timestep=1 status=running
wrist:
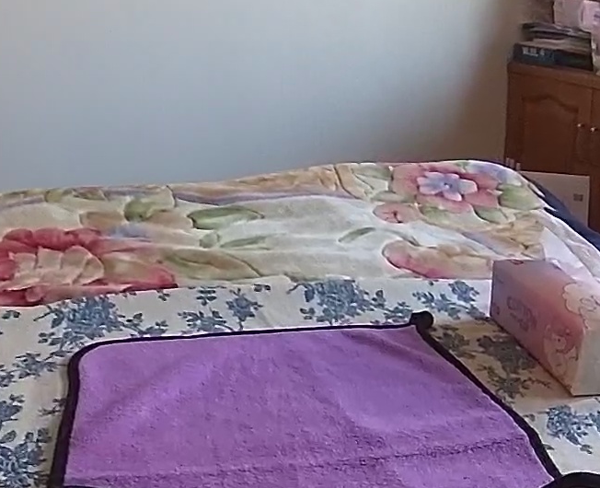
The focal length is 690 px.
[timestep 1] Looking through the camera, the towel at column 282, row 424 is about 38.2 centimetres away.
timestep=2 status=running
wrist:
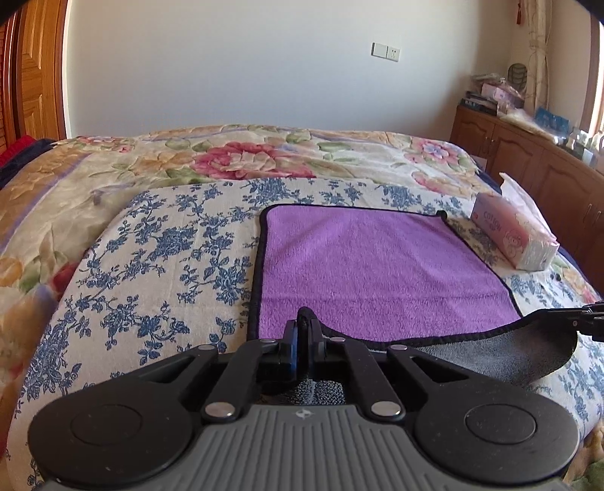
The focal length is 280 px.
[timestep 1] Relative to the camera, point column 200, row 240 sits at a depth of 81.0 centimetres.
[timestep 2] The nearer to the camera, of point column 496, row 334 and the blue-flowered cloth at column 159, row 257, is point column 496, row 334.
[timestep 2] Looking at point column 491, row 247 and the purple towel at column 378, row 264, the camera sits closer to the purple towel at column 378, row 264.
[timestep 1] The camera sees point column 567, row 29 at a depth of 165.3 centimetres.
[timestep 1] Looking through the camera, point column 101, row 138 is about 158.9 centimetres away.
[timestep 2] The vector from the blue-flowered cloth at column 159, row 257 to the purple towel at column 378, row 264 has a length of 21.8 centimetres.
